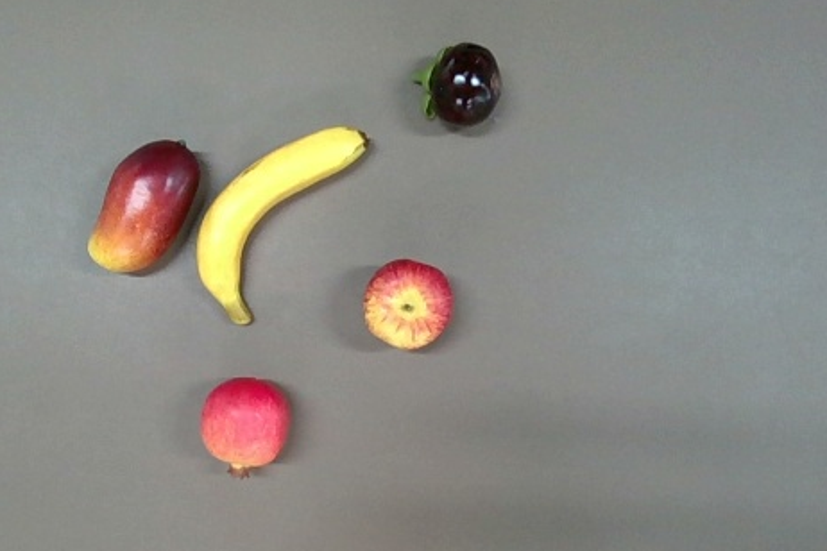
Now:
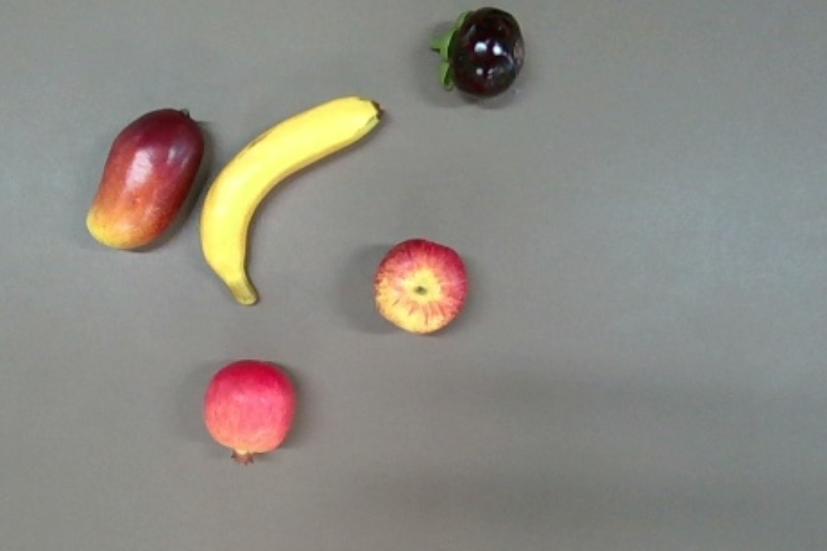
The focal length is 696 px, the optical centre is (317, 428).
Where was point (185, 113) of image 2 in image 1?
[182, 144]
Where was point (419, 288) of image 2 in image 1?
[406, 306]
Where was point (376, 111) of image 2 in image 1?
[363, 140]
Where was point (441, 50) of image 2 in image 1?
[423, 83]
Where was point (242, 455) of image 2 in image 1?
[238, 469]
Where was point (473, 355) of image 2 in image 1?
[461, 370]
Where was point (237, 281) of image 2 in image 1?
[232, 302]
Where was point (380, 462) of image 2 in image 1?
[372, 475]
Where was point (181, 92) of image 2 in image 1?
[178, 124]
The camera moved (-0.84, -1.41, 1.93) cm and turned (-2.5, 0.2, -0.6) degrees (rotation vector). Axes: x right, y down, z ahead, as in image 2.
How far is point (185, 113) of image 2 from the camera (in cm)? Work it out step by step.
Match in image 1: (182, 144)
Lens distortion: small
Corrected for the turn = (182, 144) rotated by (2.5, -0.2, 0.6) degrees = (180, 106)
Disparity in y = 106 − 113 = -7 px, too small to triangulate
Depth by eye ≈ 54.3 cm
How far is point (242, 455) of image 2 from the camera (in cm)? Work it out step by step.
Match in image 1: (238, 469)
Lens distortion: small
Corrected for the turn = (238, 469) rotated by (2.5, -0.2, 0.6) degrees = (235, 438)
Disparity in y = 438 − 455 = -17 px
Pixels from centre = 438 − 428 = 10 px
Depth = (focal length × move down − pixels from centre × move ahead) / disparity = (696 × (-1.41) − 10 × 1.93) / (-17) = (-981.36 − 19.3) / (-17) = -1000.66 / (-17) = 58.9 cm
